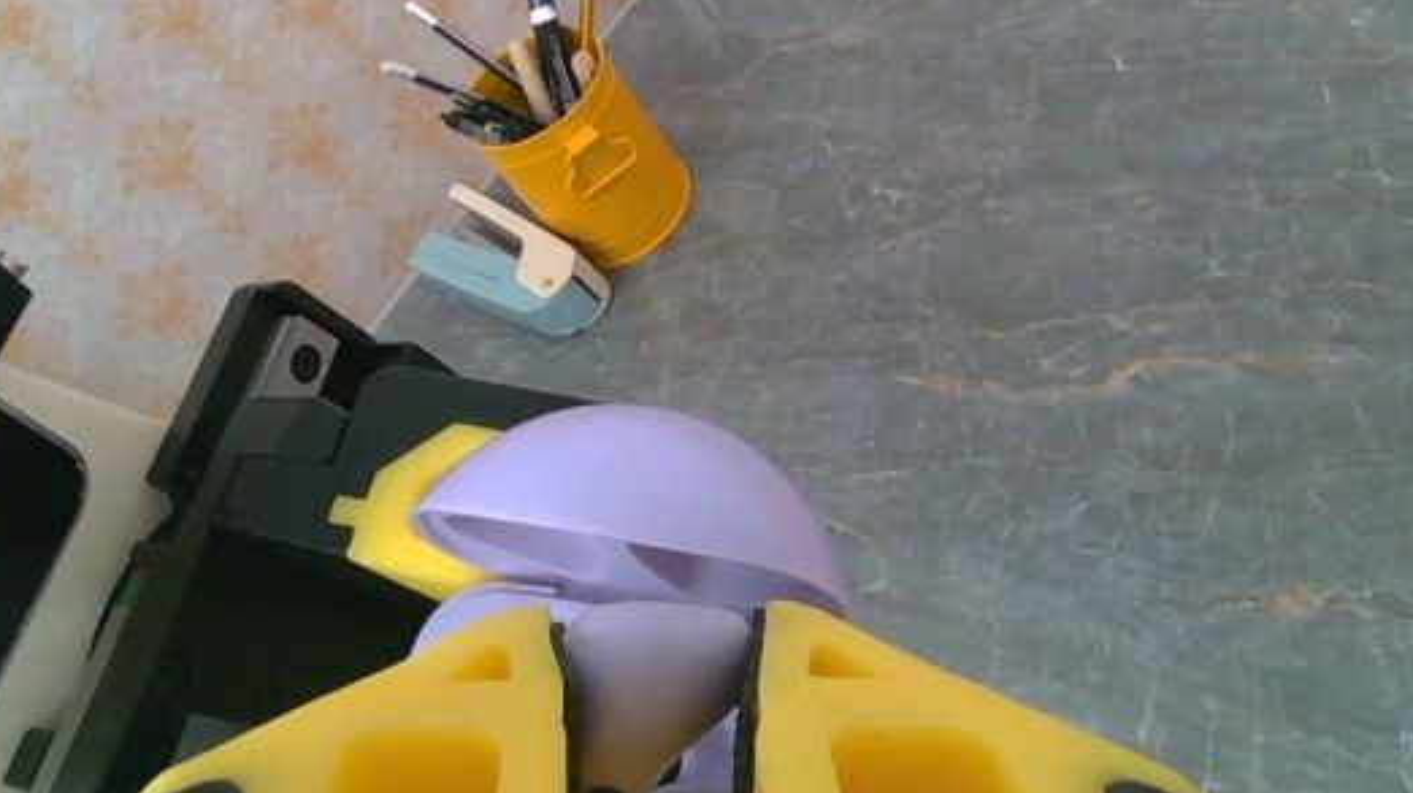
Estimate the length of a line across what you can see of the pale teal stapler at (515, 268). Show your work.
Real size ≈ 5.4 cm
Edges: (493, 308), (538, 228)
Size in the image = √((538 - 493)² + (308 - 228)²) = 92 px
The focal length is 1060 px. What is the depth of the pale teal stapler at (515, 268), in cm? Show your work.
Distance = focal length × real size / size in the image = 1060 × 5.4 / 92 = 62.2 cm
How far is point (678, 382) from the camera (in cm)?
57.2
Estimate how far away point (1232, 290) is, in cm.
46.2
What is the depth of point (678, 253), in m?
0.63
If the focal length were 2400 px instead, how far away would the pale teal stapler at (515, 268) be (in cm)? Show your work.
Distance = focal length × real size / size in the image = 2400 × 5.4 / 92 = 140.9 cm
